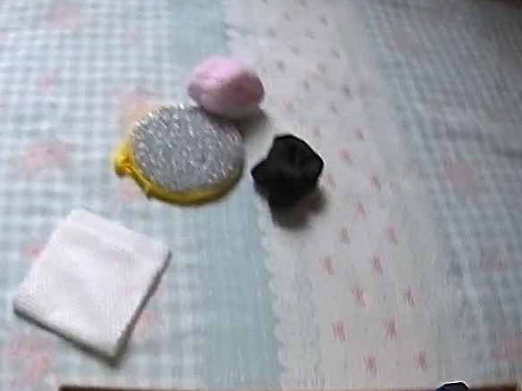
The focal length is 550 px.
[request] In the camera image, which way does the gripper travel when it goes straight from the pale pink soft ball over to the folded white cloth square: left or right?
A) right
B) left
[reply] B
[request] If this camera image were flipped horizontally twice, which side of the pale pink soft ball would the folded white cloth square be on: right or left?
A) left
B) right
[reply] A
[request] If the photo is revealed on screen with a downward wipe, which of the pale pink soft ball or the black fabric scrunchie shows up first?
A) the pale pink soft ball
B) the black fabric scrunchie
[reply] A
